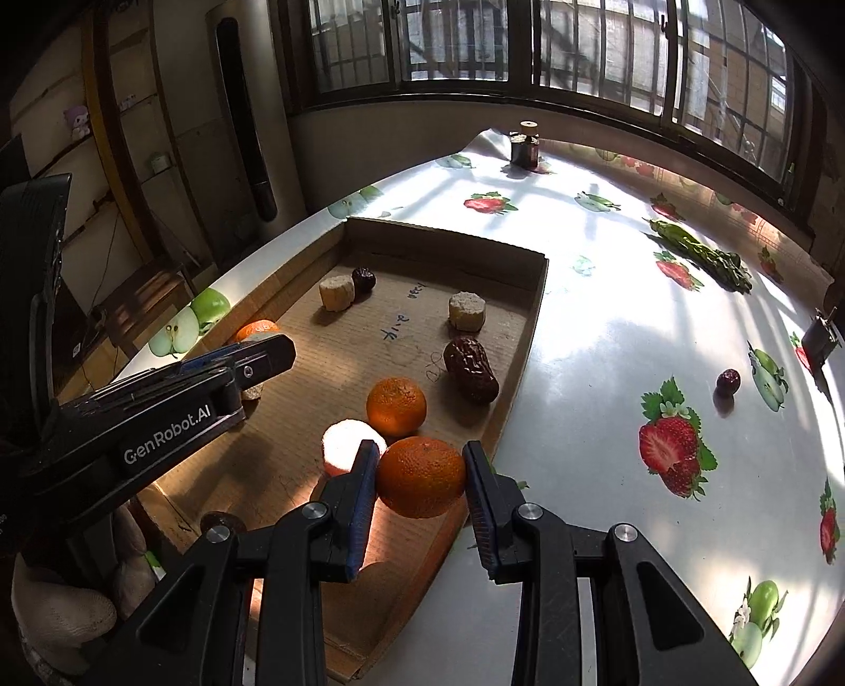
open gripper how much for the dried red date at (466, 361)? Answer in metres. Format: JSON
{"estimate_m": 0.023}
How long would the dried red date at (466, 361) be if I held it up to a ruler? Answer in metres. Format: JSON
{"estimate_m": 0.043}
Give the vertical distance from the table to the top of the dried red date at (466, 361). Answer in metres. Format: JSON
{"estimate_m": 0.026}
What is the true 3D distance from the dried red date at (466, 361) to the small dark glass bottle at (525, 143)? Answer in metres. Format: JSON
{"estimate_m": 0.543}
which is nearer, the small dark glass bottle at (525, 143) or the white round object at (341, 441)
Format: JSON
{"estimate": "white round object"}
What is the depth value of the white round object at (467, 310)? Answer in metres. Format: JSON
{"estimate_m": 0.224}
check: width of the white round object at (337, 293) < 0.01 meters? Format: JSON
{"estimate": false}
